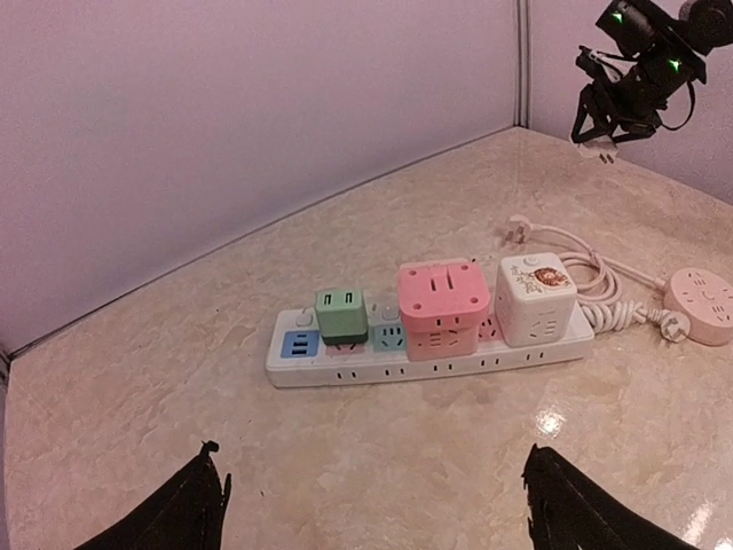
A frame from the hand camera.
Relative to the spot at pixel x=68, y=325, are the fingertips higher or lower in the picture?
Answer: lower
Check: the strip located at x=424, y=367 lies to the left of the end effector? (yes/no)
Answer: no
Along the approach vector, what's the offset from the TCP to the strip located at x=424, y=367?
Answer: around 208 millimeters
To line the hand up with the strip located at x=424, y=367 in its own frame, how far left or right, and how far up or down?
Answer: right 48 millimeters and down 133 millimeters
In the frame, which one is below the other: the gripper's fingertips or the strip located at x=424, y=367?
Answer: the gripper's fingertips
